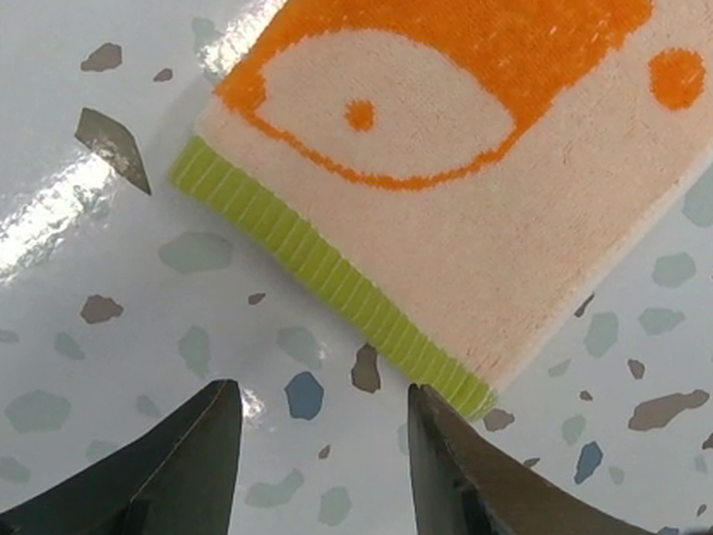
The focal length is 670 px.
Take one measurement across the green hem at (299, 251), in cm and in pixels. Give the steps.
Real span ≈ 12.2 cm
Endpoints: (182, 154), (489, 407)
Span in the image = √((489 − 182)² + (407 − 154)²) = 398 px
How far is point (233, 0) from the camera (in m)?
0.18
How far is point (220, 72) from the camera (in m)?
0.18
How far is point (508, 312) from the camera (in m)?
0.21
